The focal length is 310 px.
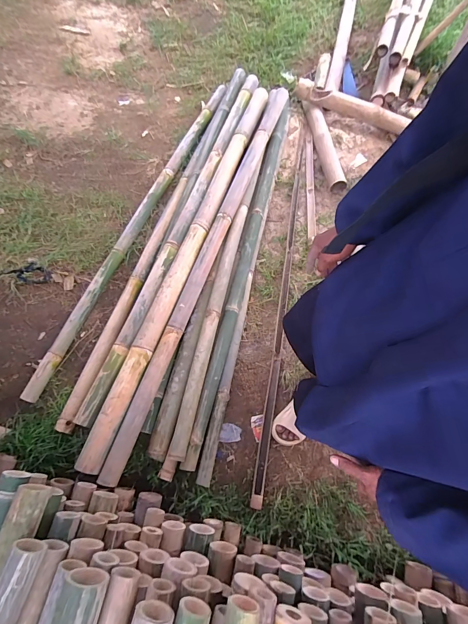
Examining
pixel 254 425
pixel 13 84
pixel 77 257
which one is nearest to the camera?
pixel 254 425

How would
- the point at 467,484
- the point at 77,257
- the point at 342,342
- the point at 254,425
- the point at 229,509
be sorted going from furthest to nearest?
the point at 77,257 > the point at 254,425 > the point at 229,509 > the point at 342,342 > the point at 467,484

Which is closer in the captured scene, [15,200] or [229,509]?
[229,509]

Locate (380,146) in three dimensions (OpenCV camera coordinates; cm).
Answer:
(80.9, -91.7, 171.8)

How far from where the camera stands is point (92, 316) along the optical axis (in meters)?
1.199

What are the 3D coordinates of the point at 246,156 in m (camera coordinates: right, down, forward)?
(0.054, -0.691, 1.379)

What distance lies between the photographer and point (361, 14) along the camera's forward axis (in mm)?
1980

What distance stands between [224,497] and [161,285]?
752 mm

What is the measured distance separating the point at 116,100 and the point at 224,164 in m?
0.860

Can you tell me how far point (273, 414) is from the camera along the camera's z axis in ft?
3.775

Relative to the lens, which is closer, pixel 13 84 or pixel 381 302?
pixel 381 302

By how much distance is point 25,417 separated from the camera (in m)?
0.998

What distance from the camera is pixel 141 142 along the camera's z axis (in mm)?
1580

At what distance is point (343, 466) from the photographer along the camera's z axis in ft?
1.587

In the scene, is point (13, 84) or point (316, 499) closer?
point (316, 499)

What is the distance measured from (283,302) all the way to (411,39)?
158.6 cm

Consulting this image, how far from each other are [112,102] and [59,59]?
46.4 centimetres

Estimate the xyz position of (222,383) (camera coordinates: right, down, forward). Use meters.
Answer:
(-0.042, 0.256, 1.116)

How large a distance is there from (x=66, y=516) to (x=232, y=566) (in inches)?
16.01

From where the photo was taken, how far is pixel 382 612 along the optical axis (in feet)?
1.898

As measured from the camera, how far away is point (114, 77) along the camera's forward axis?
1.812m

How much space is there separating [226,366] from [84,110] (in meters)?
1.589

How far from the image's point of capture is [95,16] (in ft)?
6.439
